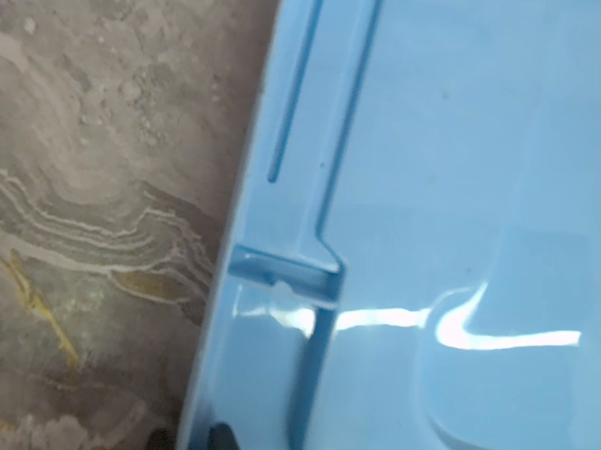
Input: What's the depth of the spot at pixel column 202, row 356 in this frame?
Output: 9.2 cm.
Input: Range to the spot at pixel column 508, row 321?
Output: 11.0 cm.
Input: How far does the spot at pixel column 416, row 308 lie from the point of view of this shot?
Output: 10.3 cm.
